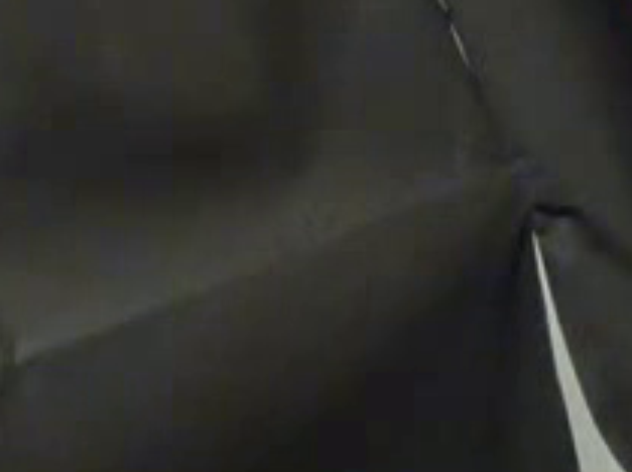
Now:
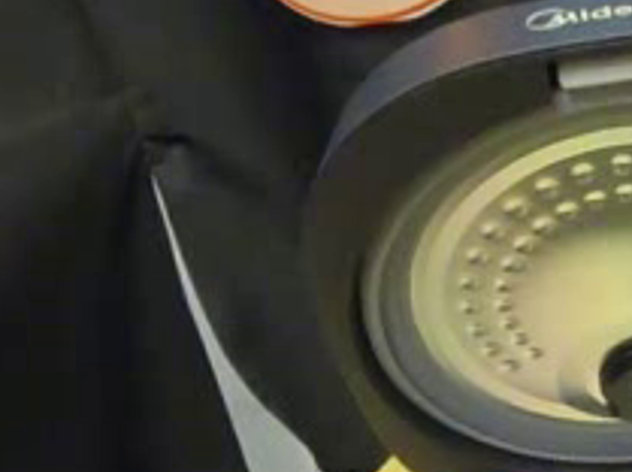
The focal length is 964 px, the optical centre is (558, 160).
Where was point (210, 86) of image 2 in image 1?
[601, 159]
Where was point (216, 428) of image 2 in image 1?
out of view
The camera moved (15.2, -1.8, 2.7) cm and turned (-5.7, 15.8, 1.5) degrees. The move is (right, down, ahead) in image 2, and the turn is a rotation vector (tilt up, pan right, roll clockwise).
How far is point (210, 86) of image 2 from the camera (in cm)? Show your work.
Match in image 1: (601, 159)
Lens distortion: too large to triangulate
Depth by eye ≈ 108.2 cm
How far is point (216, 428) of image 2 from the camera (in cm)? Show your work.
Match in image 1: out of view, so can't triangulate
Depth by eye ≈ 122.4 cm
